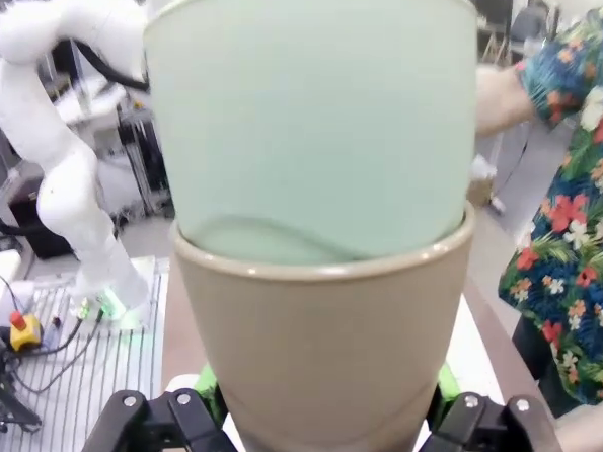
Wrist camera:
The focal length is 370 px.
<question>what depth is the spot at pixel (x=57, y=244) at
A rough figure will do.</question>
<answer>approx. 196 centimeters</answer>
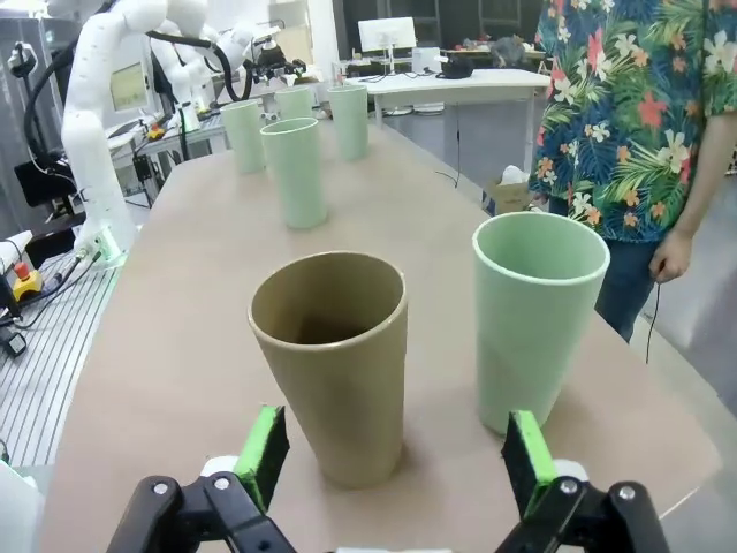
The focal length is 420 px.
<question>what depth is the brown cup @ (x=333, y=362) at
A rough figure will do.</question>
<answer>approx. 19 centimeters</answer>
